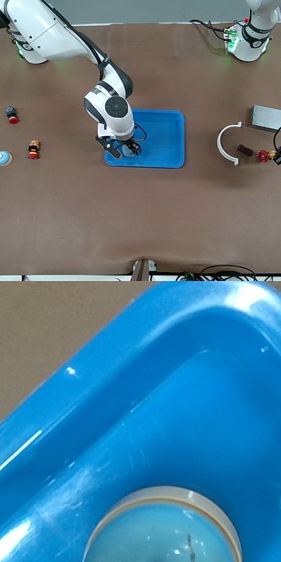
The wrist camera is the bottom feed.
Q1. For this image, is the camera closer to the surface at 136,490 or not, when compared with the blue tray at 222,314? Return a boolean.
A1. false

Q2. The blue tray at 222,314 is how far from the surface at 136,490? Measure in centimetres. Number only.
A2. 8

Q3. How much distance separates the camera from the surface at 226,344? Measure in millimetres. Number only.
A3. 147

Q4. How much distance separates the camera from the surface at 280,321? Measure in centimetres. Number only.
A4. 12

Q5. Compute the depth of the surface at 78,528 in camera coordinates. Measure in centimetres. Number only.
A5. 18

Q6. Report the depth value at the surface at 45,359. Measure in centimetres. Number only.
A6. 17

